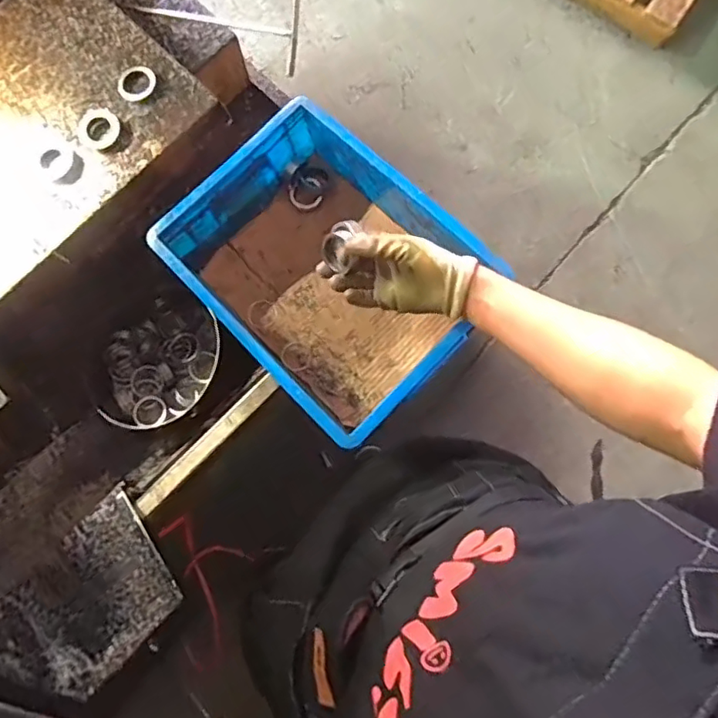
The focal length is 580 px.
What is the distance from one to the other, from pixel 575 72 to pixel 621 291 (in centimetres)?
63.2

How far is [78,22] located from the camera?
67.6 cm

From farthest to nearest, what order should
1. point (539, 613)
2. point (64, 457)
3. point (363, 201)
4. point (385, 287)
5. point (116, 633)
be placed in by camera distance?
1. point (64, 457)
2. point (363, 201)
3. point (116, 633)
4. point (385, 287)
5. point (539, 613)

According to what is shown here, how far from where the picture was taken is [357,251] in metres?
0.569

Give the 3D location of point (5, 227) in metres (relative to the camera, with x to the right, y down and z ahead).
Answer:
(-0.414, -0.155, 0.653)

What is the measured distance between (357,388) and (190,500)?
99.3cm

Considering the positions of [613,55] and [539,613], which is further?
[613,55]

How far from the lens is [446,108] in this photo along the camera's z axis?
154.0 cm

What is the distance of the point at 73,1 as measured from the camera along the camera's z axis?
0.679 m

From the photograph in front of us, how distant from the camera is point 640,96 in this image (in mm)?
1578

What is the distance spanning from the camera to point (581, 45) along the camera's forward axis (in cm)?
157.1

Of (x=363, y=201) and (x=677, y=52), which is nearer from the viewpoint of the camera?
(x=363, y=201)

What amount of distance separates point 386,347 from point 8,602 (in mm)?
535

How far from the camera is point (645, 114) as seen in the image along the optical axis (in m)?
1.571

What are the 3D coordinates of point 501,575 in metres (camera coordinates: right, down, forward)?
(0.090, 0.134, 0.400)

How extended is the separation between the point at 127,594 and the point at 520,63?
156.8 centimetres

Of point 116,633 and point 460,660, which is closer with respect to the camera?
point 460,660

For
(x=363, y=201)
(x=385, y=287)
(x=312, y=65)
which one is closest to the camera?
(x=385, y=287)

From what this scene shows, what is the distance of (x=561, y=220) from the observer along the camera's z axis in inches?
60.52

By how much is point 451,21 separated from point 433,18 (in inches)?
2.03

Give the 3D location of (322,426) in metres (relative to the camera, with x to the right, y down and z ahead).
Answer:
(-0.039, 0.065, 0.616)

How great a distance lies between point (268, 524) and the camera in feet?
5.394

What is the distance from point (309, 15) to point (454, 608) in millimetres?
1636
